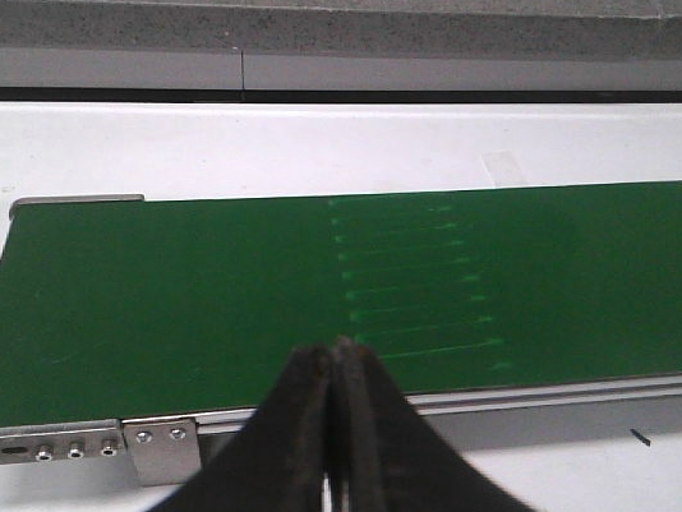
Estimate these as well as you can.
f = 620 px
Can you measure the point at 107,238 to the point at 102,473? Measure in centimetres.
Roughly 13.2 cm
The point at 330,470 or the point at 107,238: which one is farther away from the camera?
The point at 107,238
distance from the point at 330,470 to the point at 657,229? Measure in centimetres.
Roughly 37.7 cm
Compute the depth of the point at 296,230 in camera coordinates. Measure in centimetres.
Roughly 38.7 cm
